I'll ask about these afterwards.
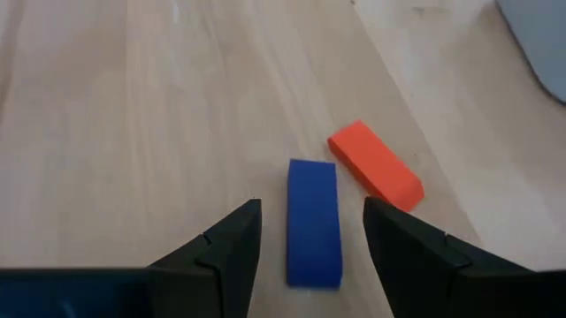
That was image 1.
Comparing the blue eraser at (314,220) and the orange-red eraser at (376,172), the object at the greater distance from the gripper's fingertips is the orange-red eraser.
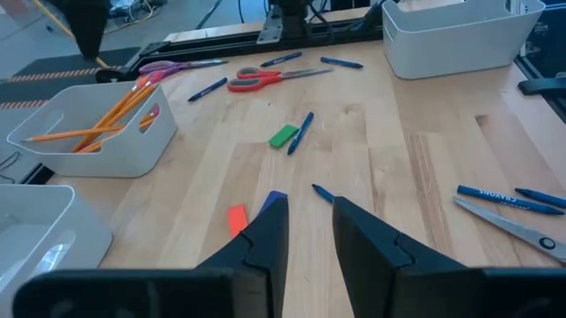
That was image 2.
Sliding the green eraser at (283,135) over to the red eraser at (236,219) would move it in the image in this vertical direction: down.
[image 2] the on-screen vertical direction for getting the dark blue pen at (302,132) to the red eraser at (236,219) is down
